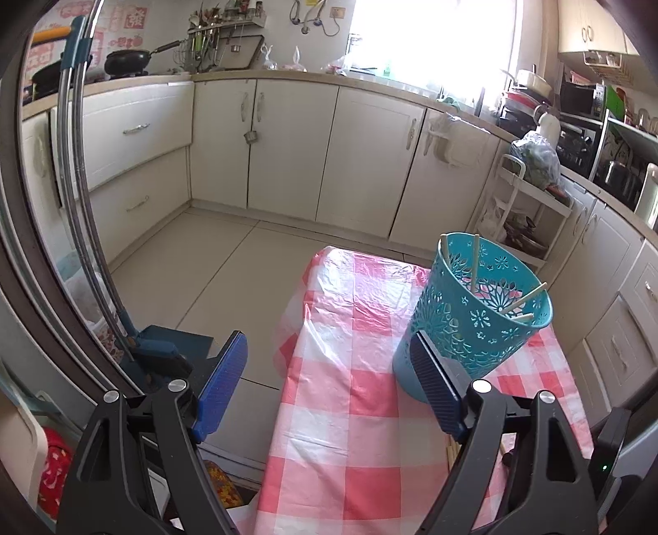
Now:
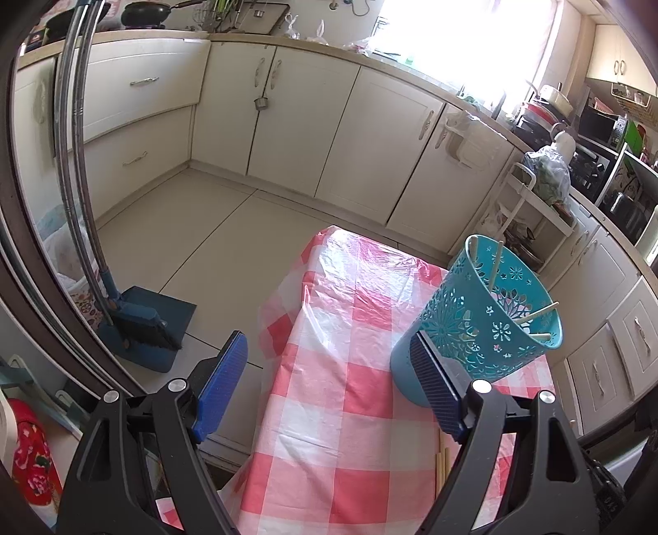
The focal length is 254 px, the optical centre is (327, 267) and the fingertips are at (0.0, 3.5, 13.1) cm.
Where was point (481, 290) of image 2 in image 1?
[454, 283]
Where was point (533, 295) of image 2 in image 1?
[522, 280]
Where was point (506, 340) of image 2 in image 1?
[487, 326]
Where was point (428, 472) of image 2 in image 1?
[441, 465]
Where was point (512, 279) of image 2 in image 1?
[498, 269]
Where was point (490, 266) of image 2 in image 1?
[471, 259]
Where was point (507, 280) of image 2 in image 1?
[494, 271]
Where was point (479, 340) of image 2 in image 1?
[462, 330]
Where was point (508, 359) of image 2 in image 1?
[495, 344]
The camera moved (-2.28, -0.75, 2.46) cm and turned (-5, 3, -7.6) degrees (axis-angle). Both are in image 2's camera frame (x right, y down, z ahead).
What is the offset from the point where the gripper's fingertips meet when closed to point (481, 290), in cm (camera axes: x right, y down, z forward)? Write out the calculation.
Same point in image 1: (454, 283)
Lens distortion: too large to triangulate
Depth ~ 14.9 cm
Right of the camera ~ 10.5 cm
Down from the camera ~ 1.6 cm
From the fingertips = (right, down, depth) - fingertips = (10.5, 1.6, 14.9) - (0.0, 3.5, 13.1) = (10.5, -1.9, 1.8) cm
Would the fingertips close on that exact spot? no
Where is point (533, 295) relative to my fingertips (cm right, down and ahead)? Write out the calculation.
Same point in image 1: (522, 280)
Lens distortion: too large to triangulate
Depth ~ 20.1 cm
Right of the camera ~ 21.9 cm
Down from the camera ~ 3.0 cm
From the fingertips = (right, down, depth) - fingertips = (21.9, 3.0, 20.1) - (0.0, 3.5, 13.1) = (21.9, -0.5, 7.0) cm
Would the fingertips close on that exact spot? no
